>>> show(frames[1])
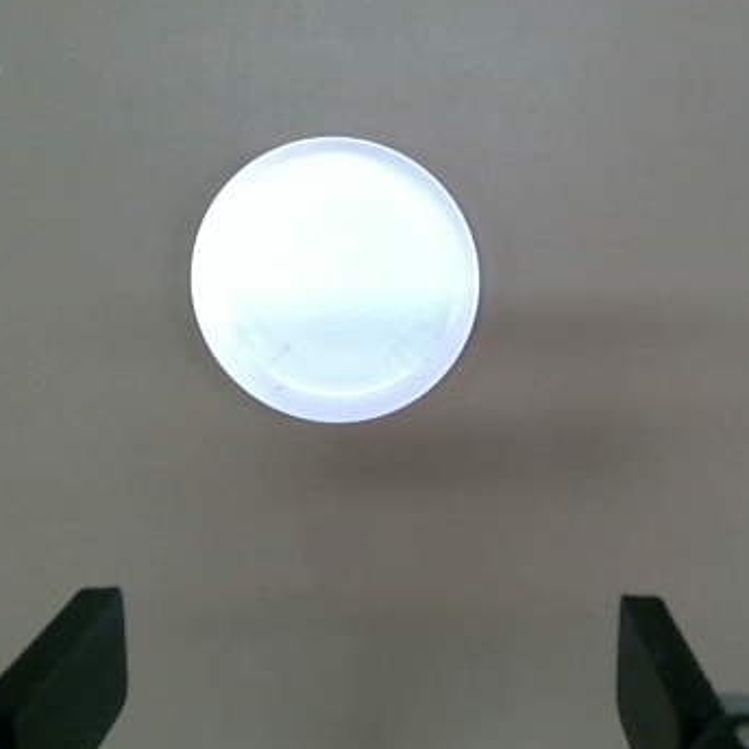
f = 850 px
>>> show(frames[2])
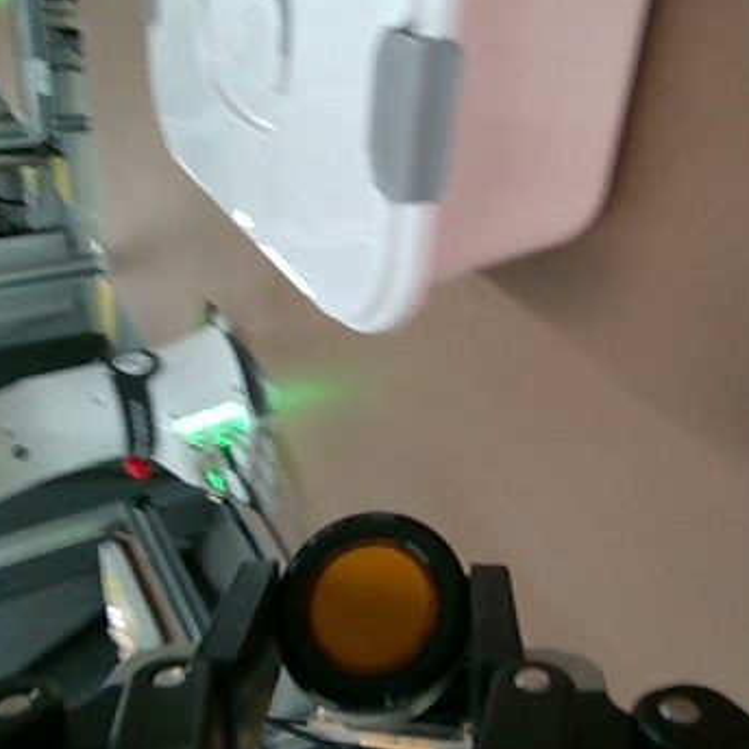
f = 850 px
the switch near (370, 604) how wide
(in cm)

3 centimeters

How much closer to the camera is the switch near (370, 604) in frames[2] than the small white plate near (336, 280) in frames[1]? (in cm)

41 centimeters

